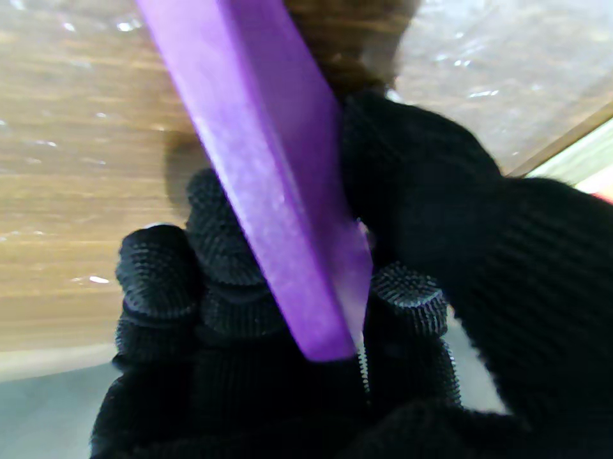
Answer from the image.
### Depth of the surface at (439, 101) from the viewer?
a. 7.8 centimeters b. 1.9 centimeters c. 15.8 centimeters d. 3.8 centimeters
a.

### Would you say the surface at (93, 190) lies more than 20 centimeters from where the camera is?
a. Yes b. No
b.

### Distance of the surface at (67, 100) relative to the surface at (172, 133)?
2.0 centimeters

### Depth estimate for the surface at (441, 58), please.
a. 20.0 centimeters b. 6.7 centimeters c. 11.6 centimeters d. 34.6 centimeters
b.

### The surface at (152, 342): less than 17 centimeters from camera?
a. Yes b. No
a.

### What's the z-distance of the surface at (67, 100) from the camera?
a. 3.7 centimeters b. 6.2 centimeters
b.

